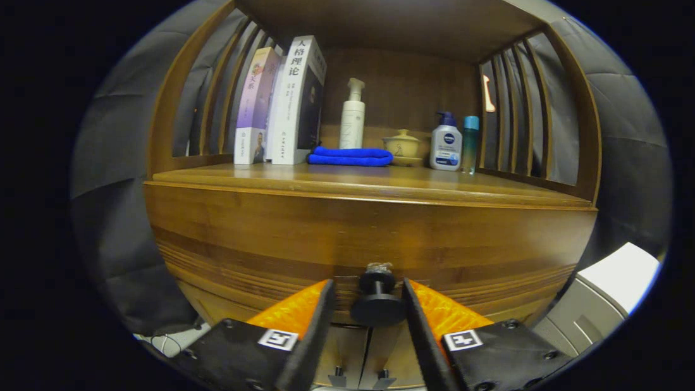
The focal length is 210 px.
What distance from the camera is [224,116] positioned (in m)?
0.284

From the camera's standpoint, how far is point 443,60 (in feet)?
1.318

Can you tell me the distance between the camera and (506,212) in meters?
0.124

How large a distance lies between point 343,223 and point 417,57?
568mm

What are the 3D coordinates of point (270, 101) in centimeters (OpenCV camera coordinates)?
(-13.9, -18.5, 30.8)

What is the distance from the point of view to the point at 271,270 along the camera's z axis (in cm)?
15.3

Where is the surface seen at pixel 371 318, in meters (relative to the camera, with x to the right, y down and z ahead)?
(0.013, 0.095, 0.116)

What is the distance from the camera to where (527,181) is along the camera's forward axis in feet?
0.826

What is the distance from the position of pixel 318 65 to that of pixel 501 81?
383 mm

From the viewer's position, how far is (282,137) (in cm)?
29.8

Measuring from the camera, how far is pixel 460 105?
1.497 ft

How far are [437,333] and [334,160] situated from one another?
0.328 meters

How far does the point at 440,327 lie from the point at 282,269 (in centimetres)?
12.3

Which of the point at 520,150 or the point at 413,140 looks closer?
the point at 520,150

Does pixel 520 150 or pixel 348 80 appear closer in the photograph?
pixel 520 150

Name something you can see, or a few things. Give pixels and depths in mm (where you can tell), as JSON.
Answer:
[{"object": "drawer knob", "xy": [378, 300], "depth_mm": 114}, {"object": "countertop", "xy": [356, 180]}, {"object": "wooden drawer", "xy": [369, 244], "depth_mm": 139}]

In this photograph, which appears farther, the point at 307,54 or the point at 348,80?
the point at 348,80

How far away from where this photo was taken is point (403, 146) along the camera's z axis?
0.418 metres
